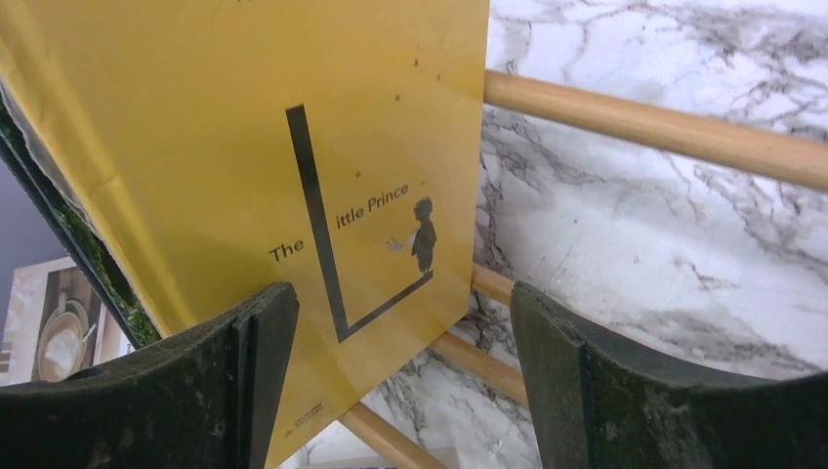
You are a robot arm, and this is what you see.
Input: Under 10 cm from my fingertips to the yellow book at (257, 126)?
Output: Yes.
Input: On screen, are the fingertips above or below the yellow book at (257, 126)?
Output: Below.
